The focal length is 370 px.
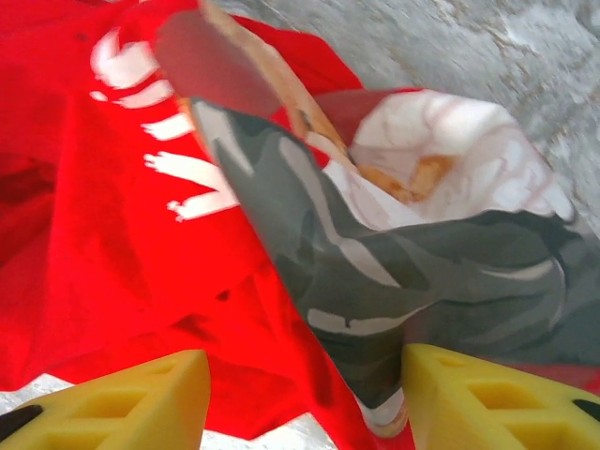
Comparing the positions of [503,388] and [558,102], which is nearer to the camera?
[503,388]

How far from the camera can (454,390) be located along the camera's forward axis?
6.7cm

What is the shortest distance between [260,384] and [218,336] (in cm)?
3.5

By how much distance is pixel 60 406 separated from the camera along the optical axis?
6.5 centimetres

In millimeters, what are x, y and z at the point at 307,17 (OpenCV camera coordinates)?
(4, -127, 221)

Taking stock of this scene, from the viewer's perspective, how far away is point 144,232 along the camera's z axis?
165mm

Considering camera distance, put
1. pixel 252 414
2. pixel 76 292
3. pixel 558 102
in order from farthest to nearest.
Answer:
pixel 558 102 > pixel 252 414 > pixel 76 292

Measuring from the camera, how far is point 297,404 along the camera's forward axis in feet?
0.629

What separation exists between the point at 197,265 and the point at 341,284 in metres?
0.099

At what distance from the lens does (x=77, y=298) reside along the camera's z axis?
166 millimetres

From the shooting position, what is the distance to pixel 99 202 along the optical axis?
0.528 feet

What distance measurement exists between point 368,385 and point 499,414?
0.037 meters

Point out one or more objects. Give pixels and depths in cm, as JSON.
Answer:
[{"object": "inside-out t-shirt", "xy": [84, 281], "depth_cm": 16.4}]

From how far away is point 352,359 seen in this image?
8.8 centimetres

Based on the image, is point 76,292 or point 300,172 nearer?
point 300,172

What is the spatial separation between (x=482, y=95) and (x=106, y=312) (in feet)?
0.779

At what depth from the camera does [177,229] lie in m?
0.161

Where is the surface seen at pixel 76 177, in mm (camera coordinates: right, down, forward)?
(-97, -21, 156)
